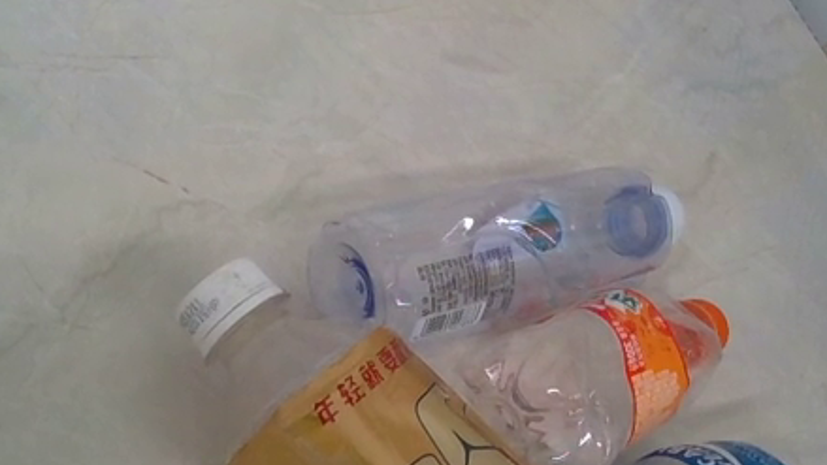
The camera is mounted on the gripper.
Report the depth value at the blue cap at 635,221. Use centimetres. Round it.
approximately 33 centimetres

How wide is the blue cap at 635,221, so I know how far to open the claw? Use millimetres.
approximately 35 millimetres

